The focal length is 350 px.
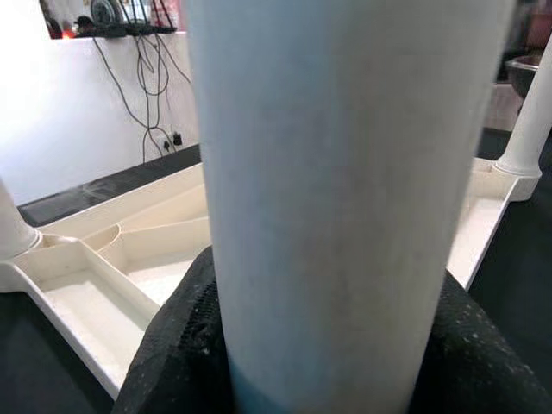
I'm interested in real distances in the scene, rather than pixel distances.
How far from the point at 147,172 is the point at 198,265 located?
0.449m

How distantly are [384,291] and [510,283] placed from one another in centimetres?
29.1

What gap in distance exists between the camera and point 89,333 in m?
0.246

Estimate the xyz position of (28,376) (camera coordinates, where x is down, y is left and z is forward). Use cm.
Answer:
(11.2, 15.8, 22.4)

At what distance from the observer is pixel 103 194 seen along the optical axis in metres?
0.435

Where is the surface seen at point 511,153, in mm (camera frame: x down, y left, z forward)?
(-57, -283, 412)

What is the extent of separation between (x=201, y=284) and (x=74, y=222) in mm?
311

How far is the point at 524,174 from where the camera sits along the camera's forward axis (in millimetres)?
403

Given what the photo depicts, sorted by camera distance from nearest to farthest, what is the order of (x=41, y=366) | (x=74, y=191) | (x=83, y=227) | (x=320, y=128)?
(x=320, y=128) < (x=41, y=366) < (x=83, y=227) < (x=74, y=191)

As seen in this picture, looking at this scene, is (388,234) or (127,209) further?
(127,209)

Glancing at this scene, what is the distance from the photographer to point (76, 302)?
0.894ft

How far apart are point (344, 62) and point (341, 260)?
0.030 m

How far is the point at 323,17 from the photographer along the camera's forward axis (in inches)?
1.74

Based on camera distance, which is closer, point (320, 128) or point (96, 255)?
point (320, 128)

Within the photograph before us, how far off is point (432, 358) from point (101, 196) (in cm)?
44.3

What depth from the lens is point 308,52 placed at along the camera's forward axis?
46 millimetres

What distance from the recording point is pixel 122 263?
0.310 m

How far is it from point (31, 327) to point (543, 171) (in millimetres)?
591

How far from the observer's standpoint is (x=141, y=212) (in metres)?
0.356

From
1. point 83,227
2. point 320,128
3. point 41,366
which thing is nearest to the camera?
point 320,128

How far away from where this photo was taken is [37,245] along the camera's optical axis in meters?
0.298

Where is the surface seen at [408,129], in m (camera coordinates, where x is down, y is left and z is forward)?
(-0.010, -0.019, 0.050)

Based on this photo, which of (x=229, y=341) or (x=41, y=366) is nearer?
(x=229, y=341)
